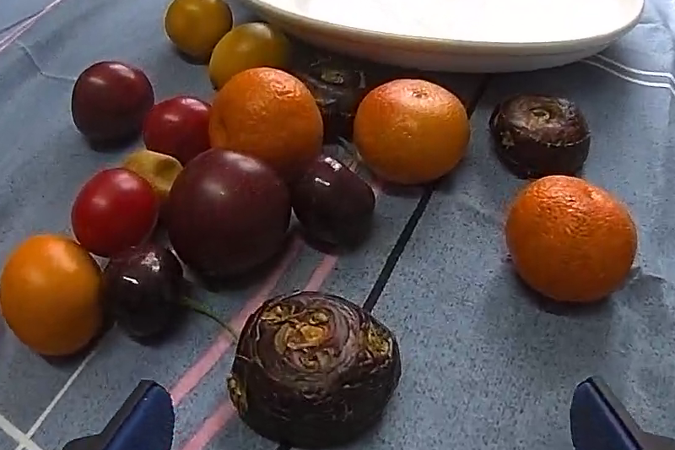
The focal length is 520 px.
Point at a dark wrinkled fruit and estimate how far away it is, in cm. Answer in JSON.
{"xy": [316, 368], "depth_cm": 12.4}
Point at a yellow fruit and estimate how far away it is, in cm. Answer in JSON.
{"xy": [251, 45], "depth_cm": 21.4}
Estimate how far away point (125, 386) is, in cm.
14.0
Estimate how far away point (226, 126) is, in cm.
17.7
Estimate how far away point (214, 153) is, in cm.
16.0
